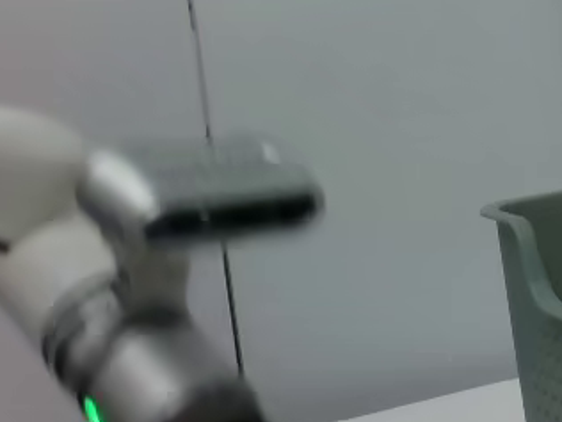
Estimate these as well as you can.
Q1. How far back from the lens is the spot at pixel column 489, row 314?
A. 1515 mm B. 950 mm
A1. B. 950 mm

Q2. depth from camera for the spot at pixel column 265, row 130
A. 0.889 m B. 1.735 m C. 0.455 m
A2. A. 0.889 m

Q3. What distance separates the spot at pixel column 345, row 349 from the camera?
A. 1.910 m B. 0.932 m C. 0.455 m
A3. B. 0.932 m

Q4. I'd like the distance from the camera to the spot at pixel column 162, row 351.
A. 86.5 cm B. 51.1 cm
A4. B. 51.1 cm

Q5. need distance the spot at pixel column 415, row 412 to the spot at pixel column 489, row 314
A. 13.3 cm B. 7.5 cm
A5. A. 13.3 cm

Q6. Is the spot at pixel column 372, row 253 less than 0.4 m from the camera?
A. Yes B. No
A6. B. No

